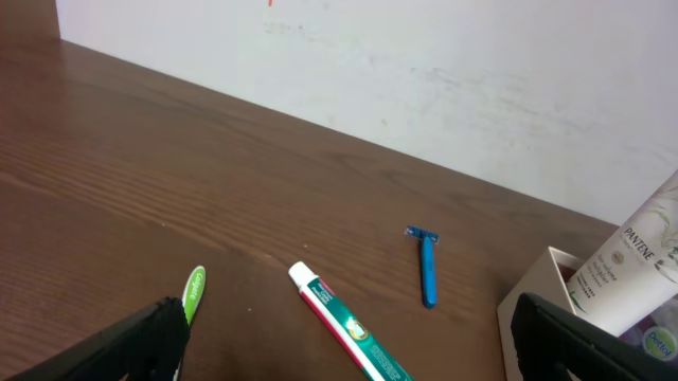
Suppose the toothpaste tube at (x=373, y=359) is rotated so it points at the green toothbrush at (x=194, y=289). Does it then point left or right in the camera's view?
Left
Which way would a fan aimed from the toothpaste tube at (x=373, y=359) at the green toothbrush at (x=194, y=289) push the air, right or left as seen by the camera?
Left
Using screen coordinates where y increases downward, is the dy needed to move a cursor from the toothpaste tube at (x=373, y=359) to the blue razor at (x=427, y=236) positive or negative?
Negative
